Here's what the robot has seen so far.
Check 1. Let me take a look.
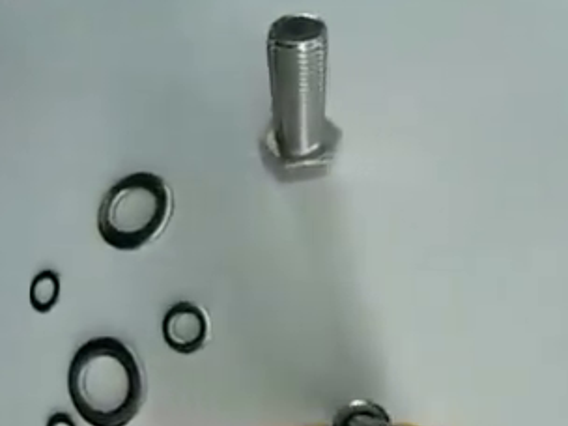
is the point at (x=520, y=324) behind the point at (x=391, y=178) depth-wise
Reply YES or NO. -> NO
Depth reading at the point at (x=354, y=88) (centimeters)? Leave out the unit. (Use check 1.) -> 18.6
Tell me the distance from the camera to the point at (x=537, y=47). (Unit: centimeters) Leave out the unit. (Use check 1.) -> 20.4
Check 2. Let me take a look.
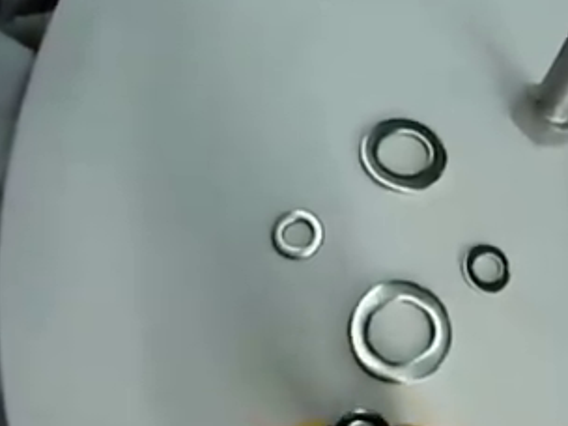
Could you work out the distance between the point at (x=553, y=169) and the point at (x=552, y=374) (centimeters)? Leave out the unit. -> 8.9
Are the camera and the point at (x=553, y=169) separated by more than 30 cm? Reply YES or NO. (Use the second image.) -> NO
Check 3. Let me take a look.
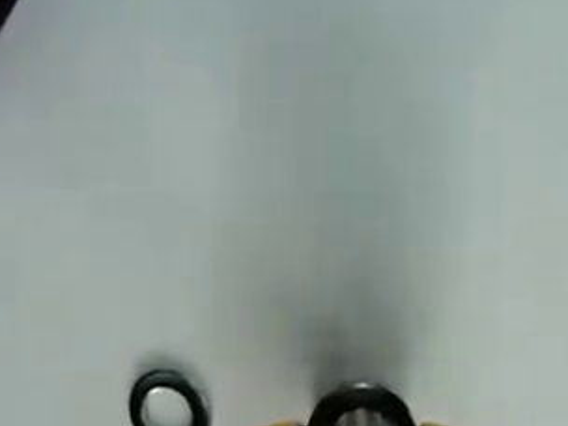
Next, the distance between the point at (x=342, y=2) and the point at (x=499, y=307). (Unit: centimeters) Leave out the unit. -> 15.9
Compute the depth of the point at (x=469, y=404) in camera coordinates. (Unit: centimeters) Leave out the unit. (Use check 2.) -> 11.0
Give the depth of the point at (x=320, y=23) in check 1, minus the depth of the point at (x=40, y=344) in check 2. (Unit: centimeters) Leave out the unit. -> -3.1
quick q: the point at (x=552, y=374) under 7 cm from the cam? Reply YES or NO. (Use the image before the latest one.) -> NO
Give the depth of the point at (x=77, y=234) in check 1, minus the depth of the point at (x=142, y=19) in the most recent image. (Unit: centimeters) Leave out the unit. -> -3.8
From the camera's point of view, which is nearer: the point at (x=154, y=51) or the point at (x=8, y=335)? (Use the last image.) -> point at (x=8, y=335)
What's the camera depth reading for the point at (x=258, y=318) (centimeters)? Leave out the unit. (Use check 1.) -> 13.8
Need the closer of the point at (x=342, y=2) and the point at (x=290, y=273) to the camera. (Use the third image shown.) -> point at (x=290, y=273)
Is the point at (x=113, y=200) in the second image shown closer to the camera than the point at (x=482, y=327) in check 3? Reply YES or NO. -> NO
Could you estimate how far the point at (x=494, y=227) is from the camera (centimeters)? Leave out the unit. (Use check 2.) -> 13.7
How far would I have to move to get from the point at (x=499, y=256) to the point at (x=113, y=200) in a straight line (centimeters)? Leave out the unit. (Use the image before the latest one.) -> 16.1
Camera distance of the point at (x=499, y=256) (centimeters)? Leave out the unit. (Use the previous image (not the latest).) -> 13.1
